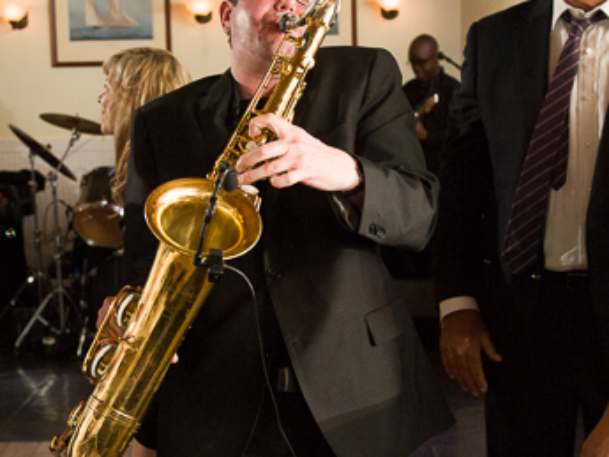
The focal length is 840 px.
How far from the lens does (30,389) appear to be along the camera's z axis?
5.03 metres

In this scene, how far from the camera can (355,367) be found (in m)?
1.61

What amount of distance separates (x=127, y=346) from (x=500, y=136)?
1.02 metres

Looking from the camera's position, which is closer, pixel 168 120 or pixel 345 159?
pixel 345 159

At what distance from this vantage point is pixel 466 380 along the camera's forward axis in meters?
2.13

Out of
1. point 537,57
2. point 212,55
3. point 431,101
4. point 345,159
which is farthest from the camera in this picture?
point 212,55

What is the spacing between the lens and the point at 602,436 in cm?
154

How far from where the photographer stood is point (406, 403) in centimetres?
170

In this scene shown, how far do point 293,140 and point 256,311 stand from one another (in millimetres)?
404

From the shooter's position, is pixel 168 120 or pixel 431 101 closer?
pixel 168 120

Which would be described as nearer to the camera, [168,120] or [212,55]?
[168,120]

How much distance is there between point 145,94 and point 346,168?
71.8 inches

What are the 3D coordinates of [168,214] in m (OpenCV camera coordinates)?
(-0.26, -0.03, 1.55)

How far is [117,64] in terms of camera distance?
3.16 m

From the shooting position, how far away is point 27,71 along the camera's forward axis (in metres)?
7.58

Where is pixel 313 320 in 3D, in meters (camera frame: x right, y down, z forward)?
(0.02, 0.17, 1.58)

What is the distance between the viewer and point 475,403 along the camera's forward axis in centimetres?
470

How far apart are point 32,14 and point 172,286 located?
663 centimetres

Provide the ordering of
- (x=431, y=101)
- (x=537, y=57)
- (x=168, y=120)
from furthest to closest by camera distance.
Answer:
(x=431, y=101) → (x=537, y=57) → (x=168, y=120)

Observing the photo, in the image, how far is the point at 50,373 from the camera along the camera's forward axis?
5.39 m

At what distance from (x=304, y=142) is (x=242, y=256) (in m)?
0.37

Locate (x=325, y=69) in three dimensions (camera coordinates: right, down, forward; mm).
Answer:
(41, -321, 1697)

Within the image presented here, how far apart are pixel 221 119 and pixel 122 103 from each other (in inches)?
60.4
